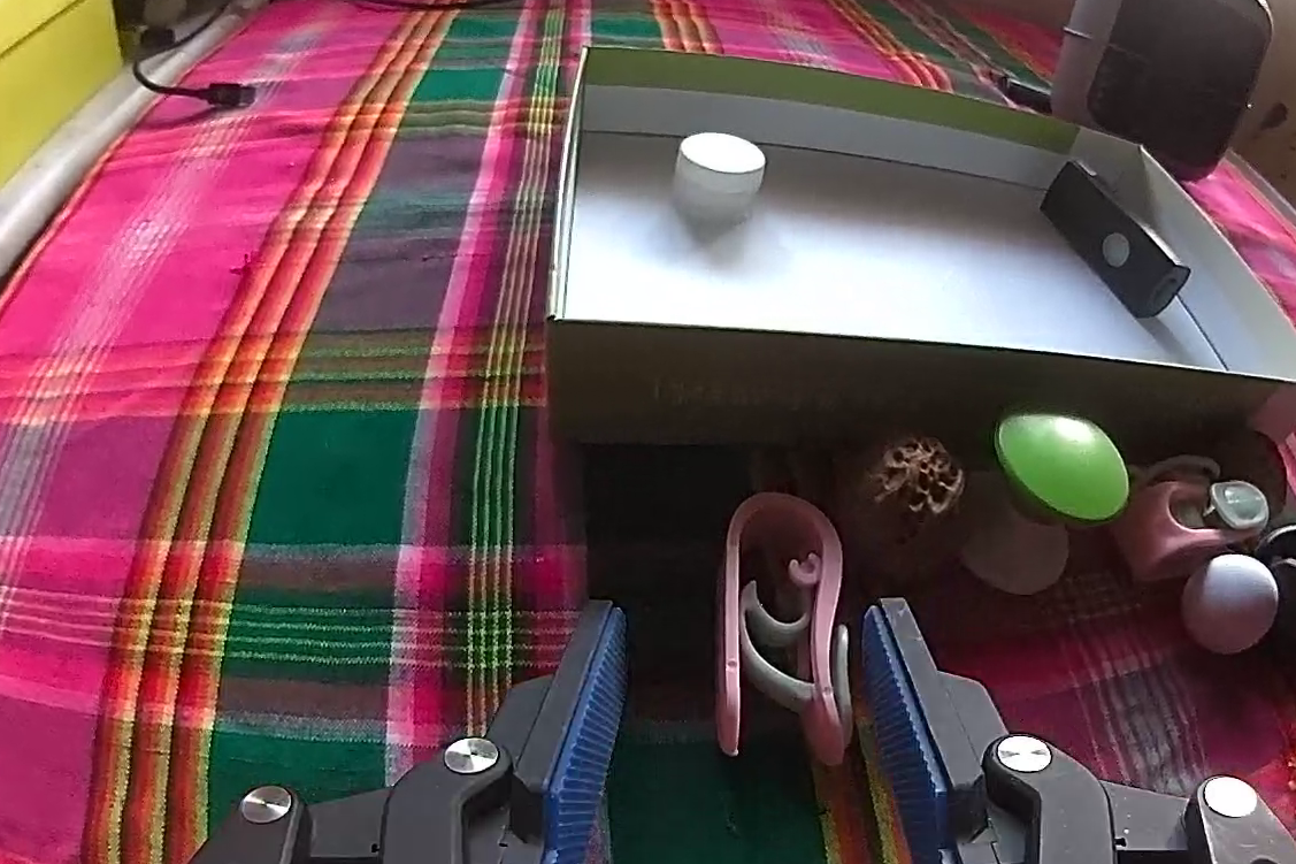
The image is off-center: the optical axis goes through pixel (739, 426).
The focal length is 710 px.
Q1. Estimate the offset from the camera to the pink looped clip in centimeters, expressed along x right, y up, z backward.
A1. (0.7, -3.5, -12.2)

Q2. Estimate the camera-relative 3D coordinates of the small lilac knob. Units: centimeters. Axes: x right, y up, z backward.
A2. (11.5, -3.8, -13.7)

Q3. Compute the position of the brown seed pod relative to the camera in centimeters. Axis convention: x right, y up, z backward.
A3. (3.2, -0.8, -13.1)

